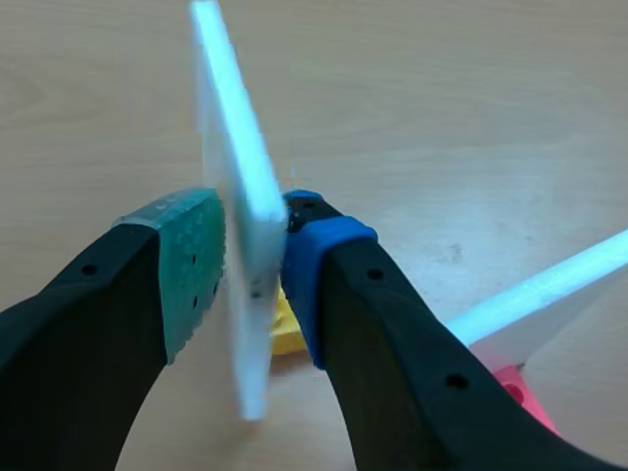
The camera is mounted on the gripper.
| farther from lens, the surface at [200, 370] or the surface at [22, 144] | The surface at [22, 144] |
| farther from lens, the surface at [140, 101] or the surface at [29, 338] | The surface at [140, 101] |
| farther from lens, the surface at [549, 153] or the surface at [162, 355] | The surface at [549, 153] |
